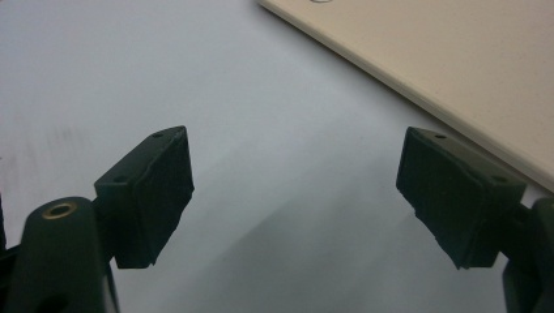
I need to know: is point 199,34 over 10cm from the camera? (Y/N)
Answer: Y
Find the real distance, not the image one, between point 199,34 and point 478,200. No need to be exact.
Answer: They're about 20cm apart.
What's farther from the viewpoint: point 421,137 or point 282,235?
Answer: Point 282,235, I'd say.
